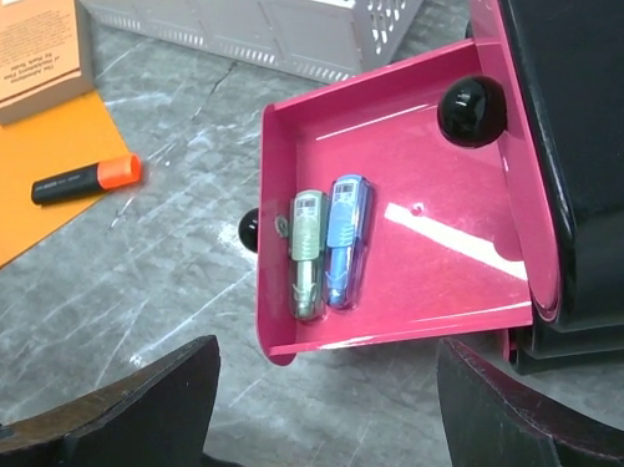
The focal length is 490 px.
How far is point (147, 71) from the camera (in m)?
0.477
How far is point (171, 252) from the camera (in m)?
0.406
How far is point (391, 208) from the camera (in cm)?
30.7
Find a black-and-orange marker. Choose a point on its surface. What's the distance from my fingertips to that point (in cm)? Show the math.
Where the fingertips would meet: pixel (324, 349), depth ≈ 14.9 cm
Black-and-orange marker: pixel (104, 176), depth ≈ 42.4 cm
Ahead = object depth - fingertip depth = 42.4 - 14.9 = 27.5 cm
Right of the fingertips ≈ -20.2 cm
Down from the fingertips ≈ -11.7 cm
Distance = sqrt(ahead^2 + right^2 + down^2) = sqrt(27.5^2 + (-20.2)^2 + (-11.7)^2) = 36.1 cm
